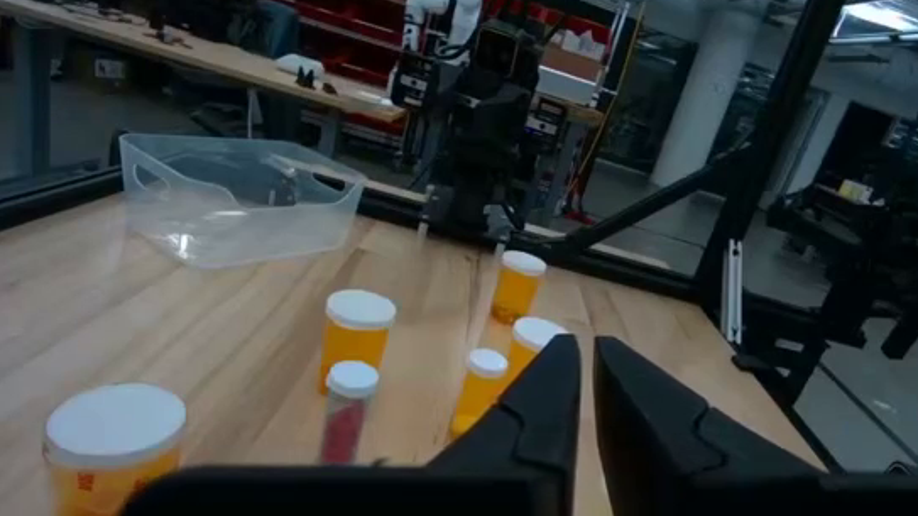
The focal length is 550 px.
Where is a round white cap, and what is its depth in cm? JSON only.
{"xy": [352, 376], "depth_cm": 30.2}
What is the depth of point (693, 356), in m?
0.632
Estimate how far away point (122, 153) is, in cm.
47.9
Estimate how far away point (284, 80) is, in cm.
207.7
